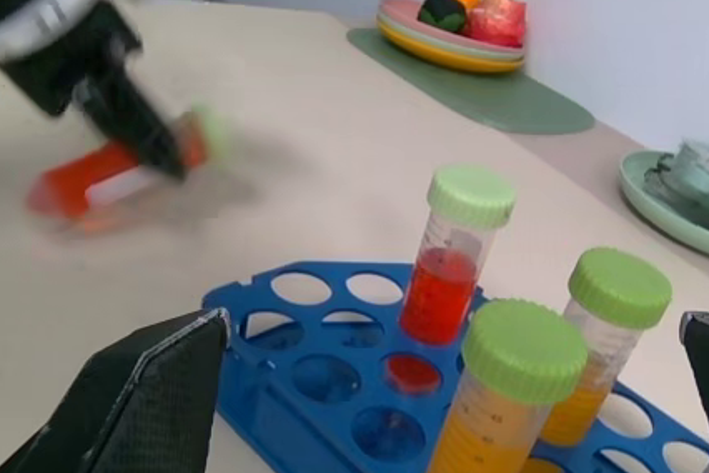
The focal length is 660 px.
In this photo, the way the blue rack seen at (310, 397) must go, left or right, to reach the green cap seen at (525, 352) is right.
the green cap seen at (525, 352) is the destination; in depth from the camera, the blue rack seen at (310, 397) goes closer
